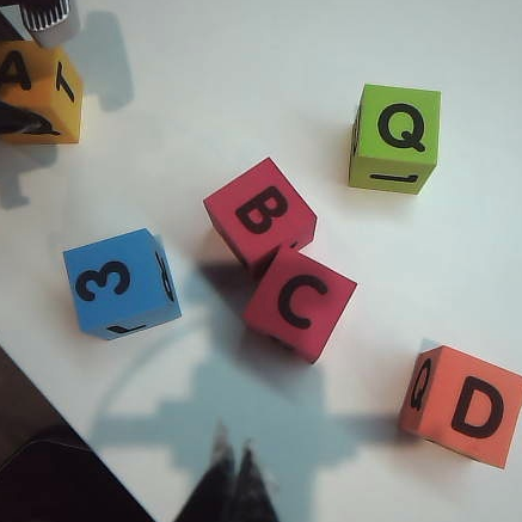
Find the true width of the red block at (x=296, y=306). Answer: 49 millimeters
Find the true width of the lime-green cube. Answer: 54 millimeters
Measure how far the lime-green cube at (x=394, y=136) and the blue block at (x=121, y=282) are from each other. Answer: 189 millimeters
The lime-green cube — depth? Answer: 343 millimeters
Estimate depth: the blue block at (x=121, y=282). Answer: 314 millimeters
